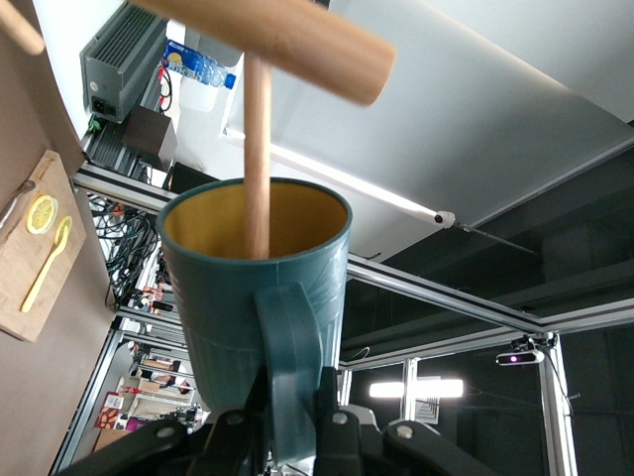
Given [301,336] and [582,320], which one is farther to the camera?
[582,320]

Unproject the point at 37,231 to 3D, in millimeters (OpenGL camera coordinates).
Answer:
(-417, 16, -561)

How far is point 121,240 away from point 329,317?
1.261 m

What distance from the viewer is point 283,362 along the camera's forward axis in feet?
0.394

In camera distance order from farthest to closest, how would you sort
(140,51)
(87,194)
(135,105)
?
1. (87,194)
2. (135,105)
3. (140,51)

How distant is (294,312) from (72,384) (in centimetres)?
147.8

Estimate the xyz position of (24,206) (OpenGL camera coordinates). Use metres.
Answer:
(-0.406, 0.049, -0.522)

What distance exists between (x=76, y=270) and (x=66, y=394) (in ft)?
1.996

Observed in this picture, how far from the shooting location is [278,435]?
132mm

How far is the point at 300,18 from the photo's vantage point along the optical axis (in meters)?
0.123

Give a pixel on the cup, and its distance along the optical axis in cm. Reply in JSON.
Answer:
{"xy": [255, 297], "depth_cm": 13.0}

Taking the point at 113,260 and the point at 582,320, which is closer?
the point at 582,320

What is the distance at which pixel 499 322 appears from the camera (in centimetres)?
110.4

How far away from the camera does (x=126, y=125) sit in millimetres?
749

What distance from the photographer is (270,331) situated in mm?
120

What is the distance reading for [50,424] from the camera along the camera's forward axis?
1.137m

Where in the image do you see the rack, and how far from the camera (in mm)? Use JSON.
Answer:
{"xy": [260, 149], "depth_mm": 143}

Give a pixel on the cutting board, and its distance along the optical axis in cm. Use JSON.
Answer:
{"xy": [34, 247], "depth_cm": 58.7}

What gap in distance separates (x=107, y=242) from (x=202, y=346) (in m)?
1.104

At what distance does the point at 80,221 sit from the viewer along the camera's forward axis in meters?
0.769
